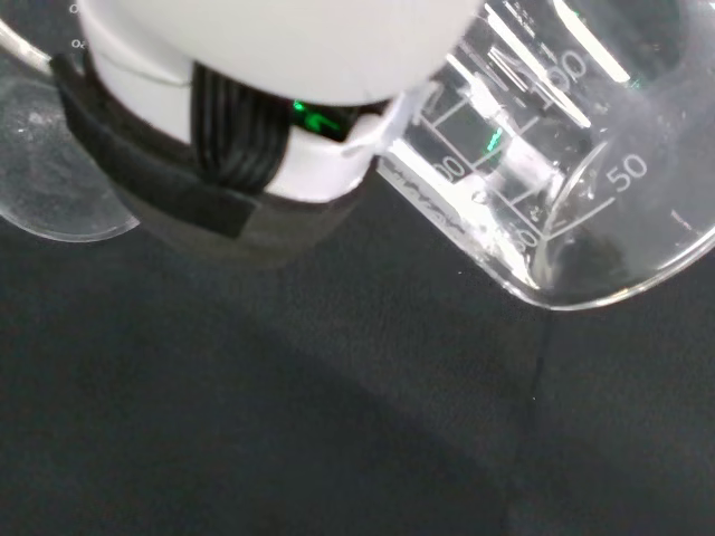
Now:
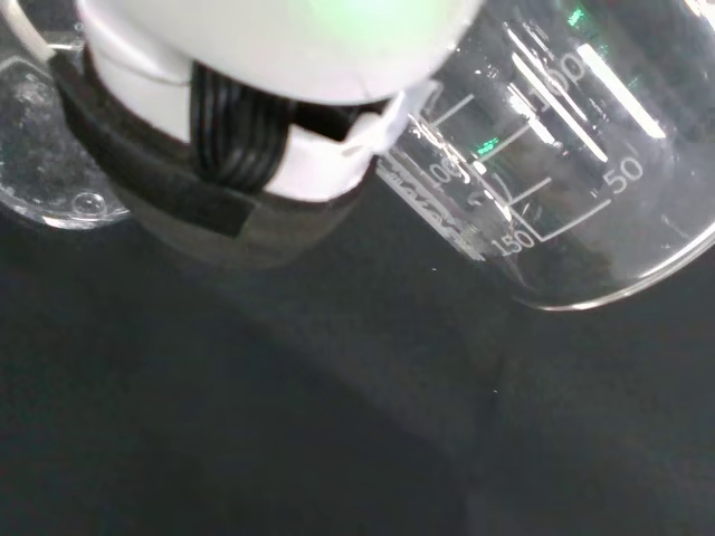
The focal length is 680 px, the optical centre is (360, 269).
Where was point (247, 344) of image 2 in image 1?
[260, 354]
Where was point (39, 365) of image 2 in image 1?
[42, 381]
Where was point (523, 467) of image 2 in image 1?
[571, 478]
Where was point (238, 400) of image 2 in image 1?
[253, 412]
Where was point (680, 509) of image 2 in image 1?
out of view
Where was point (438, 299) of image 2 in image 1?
[463, 302]
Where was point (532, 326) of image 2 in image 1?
[569, 328]
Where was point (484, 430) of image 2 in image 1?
[524, 439]
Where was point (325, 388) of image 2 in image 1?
[346, 397]
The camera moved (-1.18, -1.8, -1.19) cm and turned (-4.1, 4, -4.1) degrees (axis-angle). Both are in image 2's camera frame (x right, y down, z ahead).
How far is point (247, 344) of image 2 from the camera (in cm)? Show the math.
In image 1: (260, 354)
Lens distortion: small
Without the rotation = (260, 354) rotated by (4.1, -4, 4.1) degrees = (208, 297)
Shift in y = 297 - 344 = -47 px
Pixels from centre = 297 - 269 = 28 px
Depth = (focal length × move down - pixels from centre × move ahead) / shift = (680 × (-1.8) - 28 × (-1.19)) / (-47) = (-1224 - (-33.32)) / (-47) = -1190.68 / (-47) = 25.3 cm
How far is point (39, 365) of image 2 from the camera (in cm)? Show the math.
In image 1: (42, 381)
Lens distortion: small
Without the rotation = (42, 381) rotated by (4.1, -4, 4.1) degrees = (-21, 309)
Shift in x = -21 - 39 = -60 px
Pixels from centre = -21 - 360 = -381 px
Depth = (focal length × move right - pixels from centre × move ahead) / shift = (680 × (-1.18) - (-381) × (-1.19)) / (-60) = (-802.4 - 453.39) / (-60) = -1255.79 / (-60) = 20.9 cm
